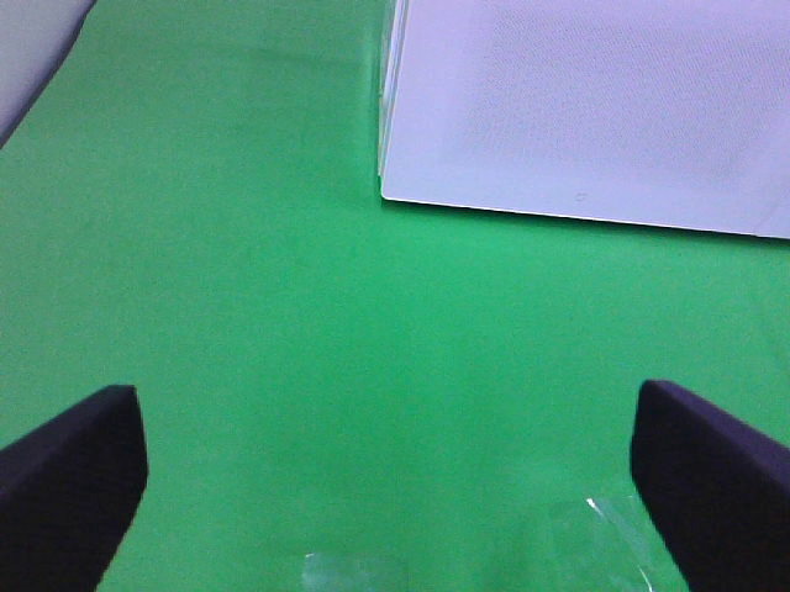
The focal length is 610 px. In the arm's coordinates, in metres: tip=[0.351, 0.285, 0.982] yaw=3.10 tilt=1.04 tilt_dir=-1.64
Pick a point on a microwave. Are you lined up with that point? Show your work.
Microwave: pixel (594, 111)
Where the gripper would land if it went straight down: below the picture
Error right in the picture ≈ 0.163 m
Error up in the picture ≈ 0.332 m
Picture right, in the arm's axes = (cos(yaw), sin(yaw)) = (cos(3.10), sin(3.10)) = (-0.999, 0.042)
Picture up, in the arm's axes = (-sin(yaw), cos(yaw)) = (-0.042, -0.999)
Move = error right × picture right + error up × picture up = 0.163 × (-0.999, 0.042) + 0.332 × (-0.042, -0.999) = (-0.177, -0.325) m
Goal = tip + move = (0.351, 0.285) + (-0.177, -0.325) = (0.174, -0.040) m
Length of the move = √((-0.177)² + (-0.325)²) = 0.370 m
Lined up (within 0.02 m)? 0.370 ≥ 0.02, so no
